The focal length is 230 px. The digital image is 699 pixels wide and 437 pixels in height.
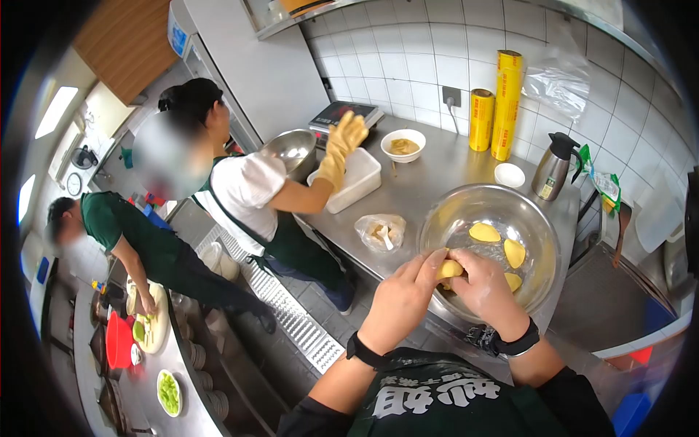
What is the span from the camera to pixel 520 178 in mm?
647

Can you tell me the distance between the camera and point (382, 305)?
271 millimetres

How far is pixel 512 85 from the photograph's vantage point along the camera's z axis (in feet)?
1.676

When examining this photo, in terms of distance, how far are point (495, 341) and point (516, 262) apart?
423 mm

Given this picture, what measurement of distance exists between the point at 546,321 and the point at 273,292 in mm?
1739

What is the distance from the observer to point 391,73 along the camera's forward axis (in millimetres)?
911

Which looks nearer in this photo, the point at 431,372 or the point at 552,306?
the point at 431,372

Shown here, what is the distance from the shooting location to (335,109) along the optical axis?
111.0 centimetres

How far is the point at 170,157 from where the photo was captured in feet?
1.434

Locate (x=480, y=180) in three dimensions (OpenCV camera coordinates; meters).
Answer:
(0.544, -0.198, 0.923)

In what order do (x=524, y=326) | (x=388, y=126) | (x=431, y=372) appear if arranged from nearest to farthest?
(x=524, y=326), (x=431, y=372), (x=388, y=126)

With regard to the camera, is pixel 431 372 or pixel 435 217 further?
pixel 435 217

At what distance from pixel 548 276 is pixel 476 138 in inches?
24.81

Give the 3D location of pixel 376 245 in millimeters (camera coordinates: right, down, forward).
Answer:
(42, 69, 675)

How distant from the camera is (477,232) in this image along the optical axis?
2.138 ft

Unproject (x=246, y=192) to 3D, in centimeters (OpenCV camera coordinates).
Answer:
(-28.0, -7.5, 49.1)

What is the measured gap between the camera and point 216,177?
1.552ft

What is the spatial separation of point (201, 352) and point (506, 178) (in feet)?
5.834

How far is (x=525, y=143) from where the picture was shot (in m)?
0.694

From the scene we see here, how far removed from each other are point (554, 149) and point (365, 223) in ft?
2.273

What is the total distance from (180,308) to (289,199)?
4.982 ft

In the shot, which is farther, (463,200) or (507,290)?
(463,200)

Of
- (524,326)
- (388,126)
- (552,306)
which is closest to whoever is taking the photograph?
(524,326)
